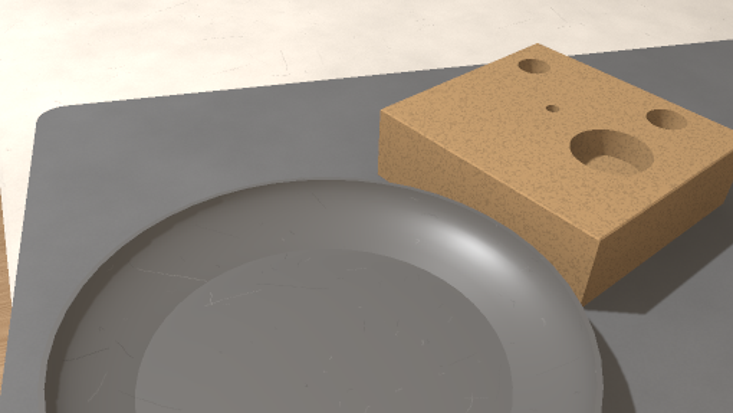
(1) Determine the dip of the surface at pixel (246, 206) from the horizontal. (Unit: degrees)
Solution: 45
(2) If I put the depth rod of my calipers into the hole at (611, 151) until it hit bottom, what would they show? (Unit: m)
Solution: 0.01
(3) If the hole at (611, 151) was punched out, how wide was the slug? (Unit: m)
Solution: 0.03
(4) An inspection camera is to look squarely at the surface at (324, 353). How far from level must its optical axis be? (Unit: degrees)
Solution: 90
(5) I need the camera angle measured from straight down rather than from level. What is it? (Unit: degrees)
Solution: 53
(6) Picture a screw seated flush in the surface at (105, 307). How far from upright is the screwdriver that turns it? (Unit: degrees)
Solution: 37
